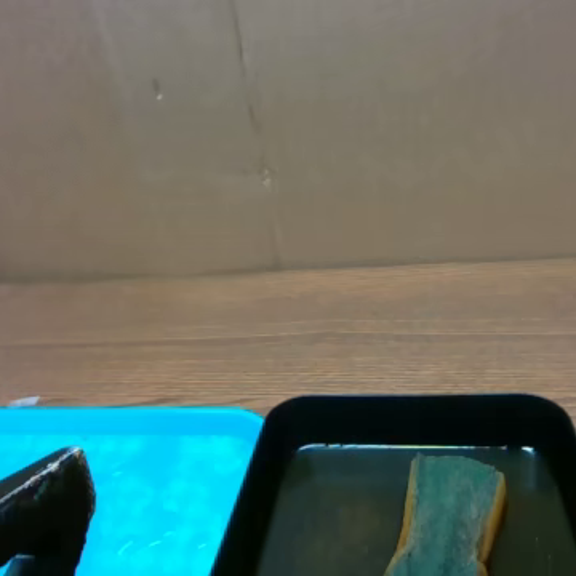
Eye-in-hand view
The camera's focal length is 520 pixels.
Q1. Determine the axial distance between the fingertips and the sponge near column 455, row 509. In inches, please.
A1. The sponge near column 455, row 509: 4.9 in.

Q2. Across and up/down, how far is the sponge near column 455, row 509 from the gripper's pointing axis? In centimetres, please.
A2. Shift 6.0 cm right and 14.5 cm down.

